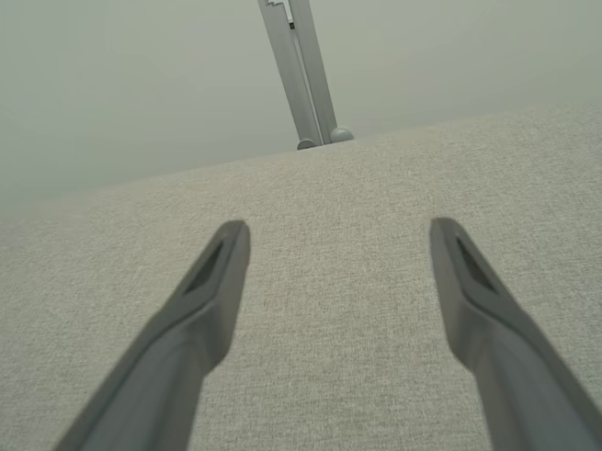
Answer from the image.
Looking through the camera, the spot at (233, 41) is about 72 centimetres away.
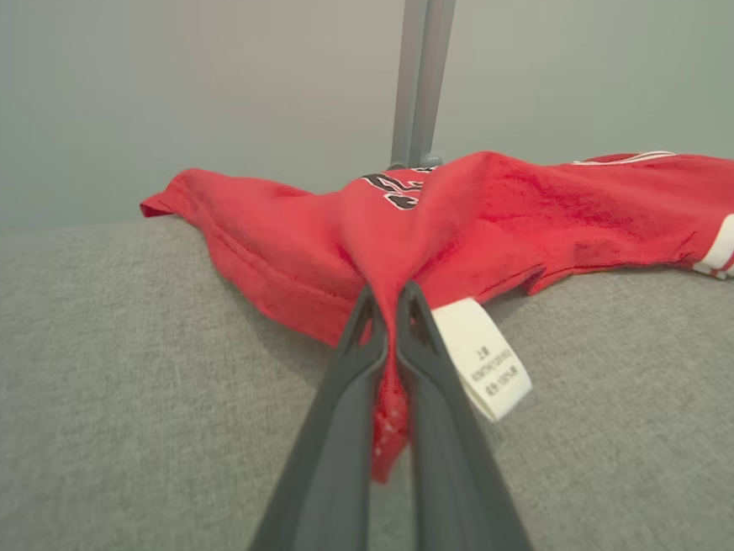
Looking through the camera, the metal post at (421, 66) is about 54 centimetres away.
